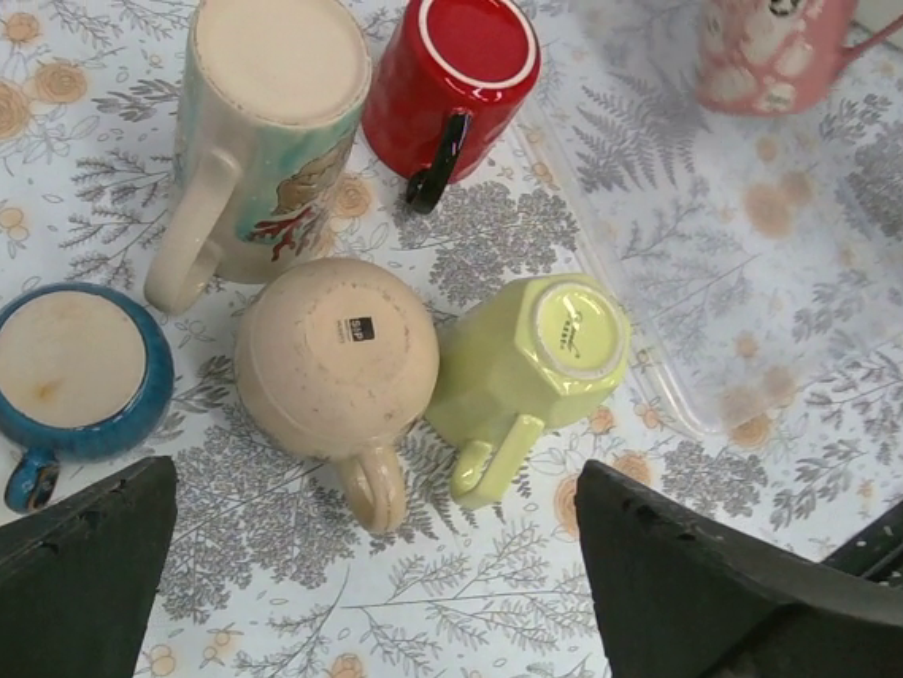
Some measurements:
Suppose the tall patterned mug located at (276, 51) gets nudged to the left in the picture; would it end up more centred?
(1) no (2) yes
1
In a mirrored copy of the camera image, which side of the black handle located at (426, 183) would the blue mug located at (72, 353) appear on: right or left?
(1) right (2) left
1
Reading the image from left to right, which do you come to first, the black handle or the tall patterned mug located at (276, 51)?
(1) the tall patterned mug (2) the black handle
1
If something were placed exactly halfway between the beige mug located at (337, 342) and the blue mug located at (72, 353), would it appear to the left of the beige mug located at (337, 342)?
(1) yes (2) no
1
